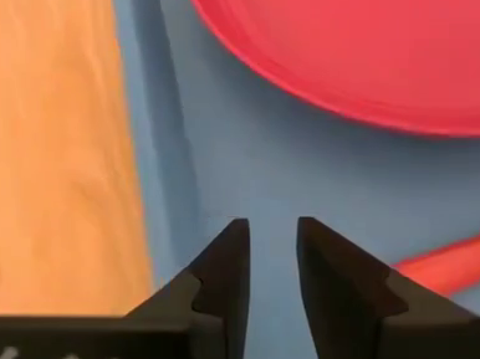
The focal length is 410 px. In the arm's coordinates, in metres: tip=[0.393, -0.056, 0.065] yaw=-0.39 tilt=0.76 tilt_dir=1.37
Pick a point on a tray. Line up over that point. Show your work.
Tray: at (248, 155)
Going straight down, the gripper lands at: (283, 268)
Offset right in the picture: about -0.015 m
Offset up in the picture: about 0.051 m
Picture right, in the arm's axes = (cos(yaw), sin(yaw)) = (cos(-0.39), sin(-0.39)) = (0.925, -0.380)
Picture up, in the arm's axes = (-sin(yaw), cos(yaw)) = (0.380, 0.925)
Move = offset right * picture right + offset up * picture up = -0.015 * (0.925, -0.380) + 0.051 * (0.380, 0.925) = (0.006, 0.053) m
Target = tip + move = (0.393, -0.056) + (0.006, 0.053) = (0.399, -0.003) m
Length of the move = sqrt(0.006^2 + 0.053^2) = 0.053 m
Lined up before the move (within 0.02 m)? 0.053 >= 0.02, so no
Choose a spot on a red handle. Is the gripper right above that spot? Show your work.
Red handle: at (463, 263)
Going straight down, the gripper lands at: (283, 268)
Offset right in the picture: about 0.068 m
Offset up in the picture: about 0.000 m
Picture right, in the arm's axes = (cos(yaw), sin(yaw)) = (cos(-0.39), sin(-0.39)) = (0.925, -0.380)
Picture up, in the arm's axes = (-sin(yaw), cos(yaw)) = (0.380, 0.925)
Move = offset right * picture right + offset up * picture up = 0.068 * (0.925, -0.380) + 0.000 * (0.380, 0.925) = (0.063, -0.026) m
Target = tip + move = (0.393, -0.056) + (0.063, -0.026) = (0.456, -0.082) m
Length of the move = sqrt(0.063^2 + (-0.026)^2) = 0.068 m
Lined up (within 0.02 m)? 0.068 >= 0.02, so no
